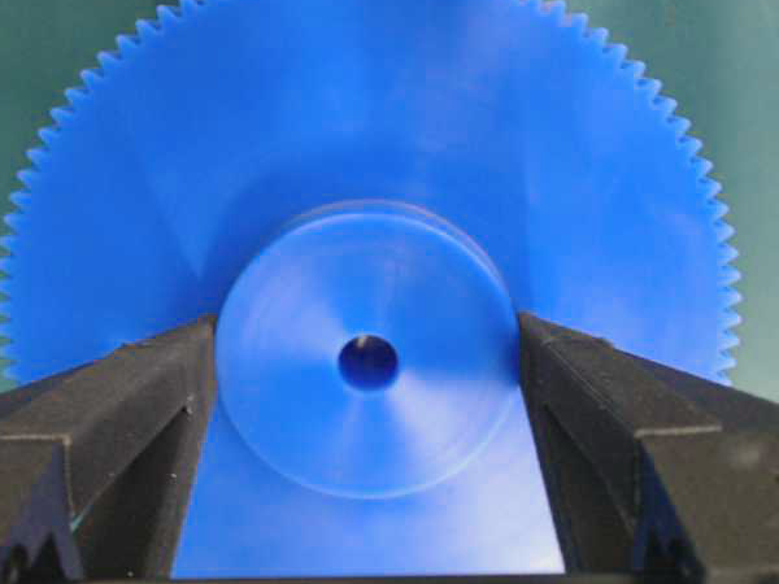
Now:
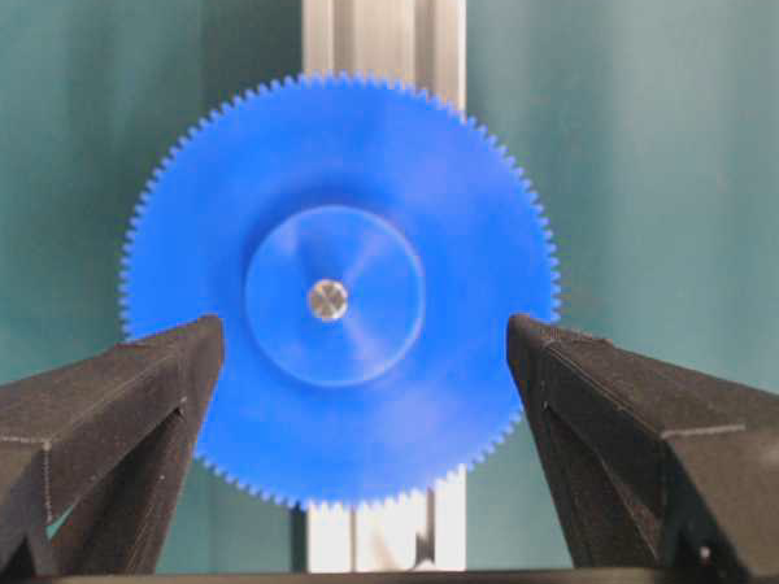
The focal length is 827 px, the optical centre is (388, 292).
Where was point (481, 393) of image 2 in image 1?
hidden
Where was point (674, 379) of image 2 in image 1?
on the gripper
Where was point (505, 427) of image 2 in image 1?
hidden
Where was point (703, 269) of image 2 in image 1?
out of view
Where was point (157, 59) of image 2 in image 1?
out of view
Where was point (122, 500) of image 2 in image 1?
on the gripper
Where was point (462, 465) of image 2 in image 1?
hidden
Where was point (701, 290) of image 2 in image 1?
out of view
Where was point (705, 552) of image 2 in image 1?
on the gripper
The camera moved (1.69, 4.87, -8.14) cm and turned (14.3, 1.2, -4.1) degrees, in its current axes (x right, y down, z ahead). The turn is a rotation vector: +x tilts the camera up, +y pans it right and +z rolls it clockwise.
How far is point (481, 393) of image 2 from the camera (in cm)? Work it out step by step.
In image 1: hidden, so can't triangulate
Estimated depth ≈ 27.6 cm
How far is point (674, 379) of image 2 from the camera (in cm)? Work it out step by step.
In image 1: it moves with the camera, so can't triangulate
Estimated depth ≈ 11.7 cm
